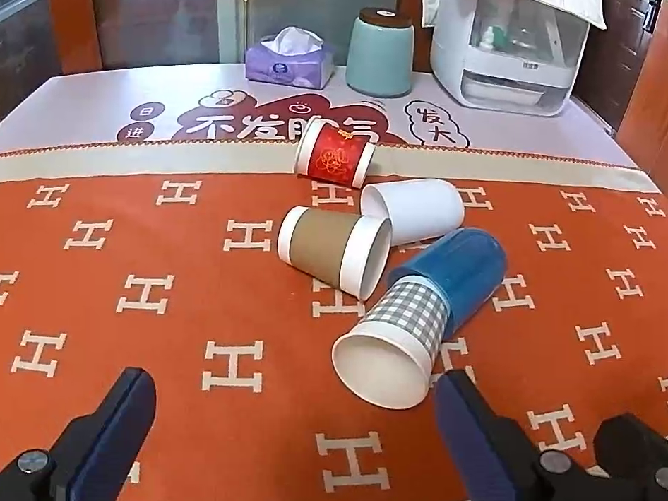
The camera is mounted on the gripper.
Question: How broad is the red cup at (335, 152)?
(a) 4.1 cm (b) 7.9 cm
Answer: b

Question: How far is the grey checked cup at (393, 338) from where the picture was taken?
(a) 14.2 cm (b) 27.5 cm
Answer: b

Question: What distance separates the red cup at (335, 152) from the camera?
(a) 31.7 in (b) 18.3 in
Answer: b

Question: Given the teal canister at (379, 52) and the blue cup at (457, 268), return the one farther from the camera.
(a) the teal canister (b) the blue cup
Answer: a

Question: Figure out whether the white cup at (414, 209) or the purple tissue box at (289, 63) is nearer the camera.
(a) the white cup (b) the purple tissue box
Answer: a

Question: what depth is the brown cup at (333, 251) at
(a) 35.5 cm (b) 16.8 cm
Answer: a

